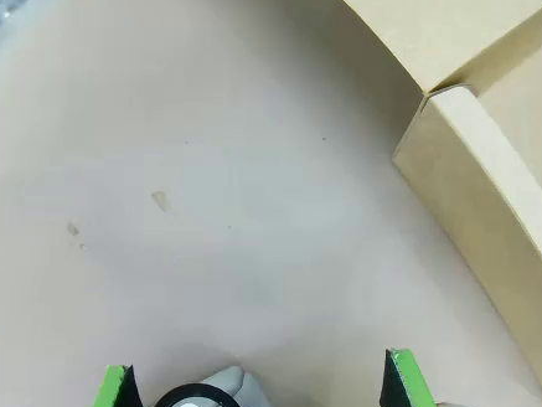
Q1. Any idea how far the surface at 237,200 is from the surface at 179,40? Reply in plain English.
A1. Measured point to point, the surface at 237,200 and the surface at 179,40 are 0.116 m apart.

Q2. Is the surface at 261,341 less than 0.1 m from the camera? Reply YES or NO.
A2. NO.

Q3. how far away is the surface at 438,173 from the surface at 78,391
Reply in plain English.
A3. The surface at 78,391 and the surface at 438,173 are 0.234 m apart.

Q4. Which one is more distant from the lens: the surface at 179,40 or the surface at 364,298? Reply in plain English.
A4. Between the surface at 179,40 and the surface at 364,298, the more distant from the lens is the surface at 179,40.

